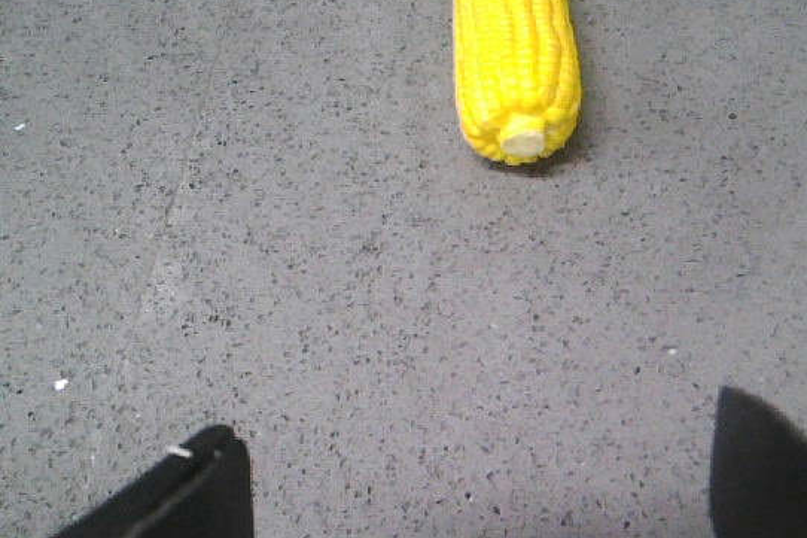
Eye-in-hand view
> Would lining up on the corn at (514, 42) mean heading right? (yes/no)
yes
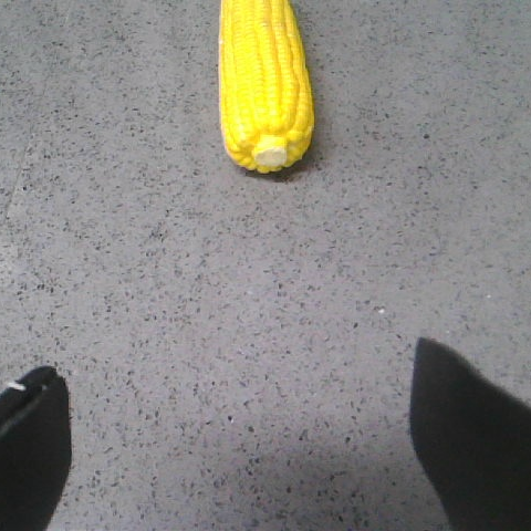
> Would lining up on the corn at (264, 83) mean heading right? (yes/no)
yes
